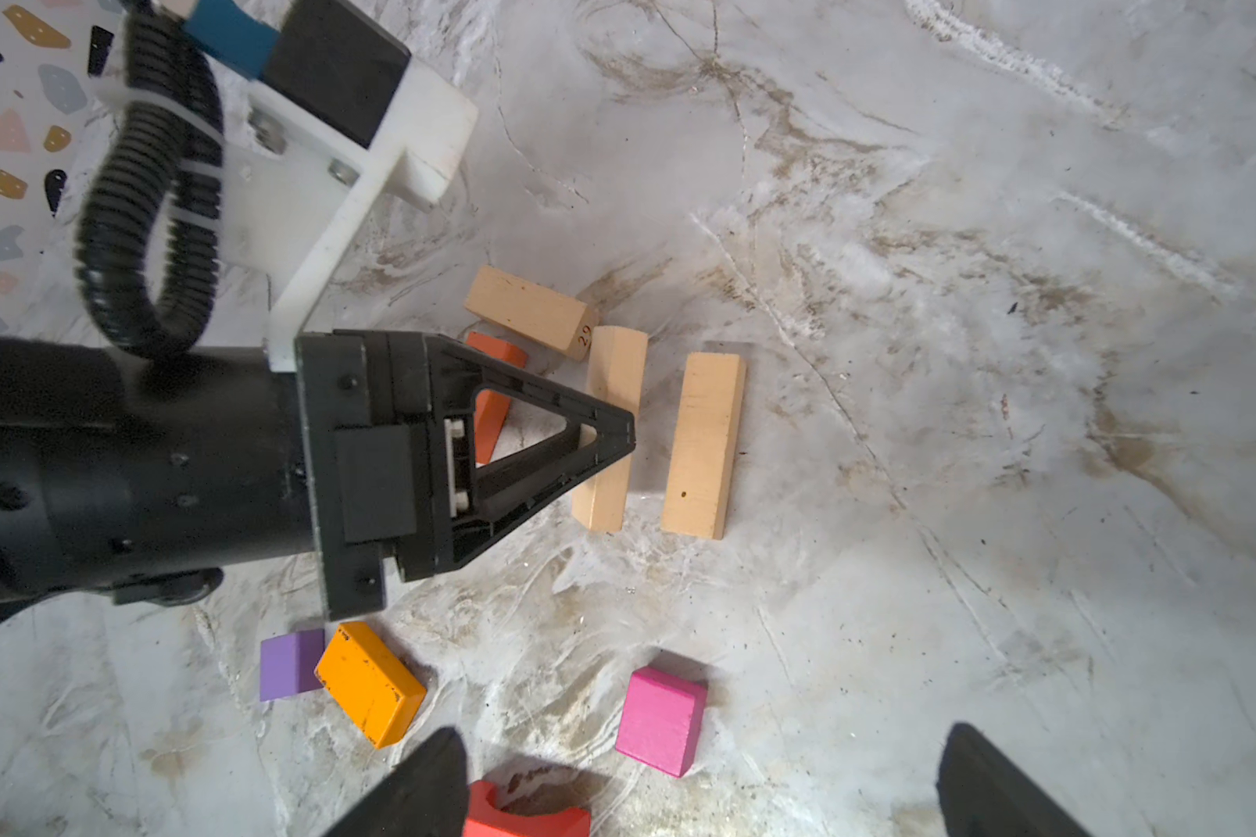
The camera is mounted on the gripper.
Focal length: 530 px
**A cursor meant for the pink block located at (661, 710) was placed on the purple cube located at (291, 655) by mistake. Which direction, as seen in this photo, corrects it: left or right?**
right

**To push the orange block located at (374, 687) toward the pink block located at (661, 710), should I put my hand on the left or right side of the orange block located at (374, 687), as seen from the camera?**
left

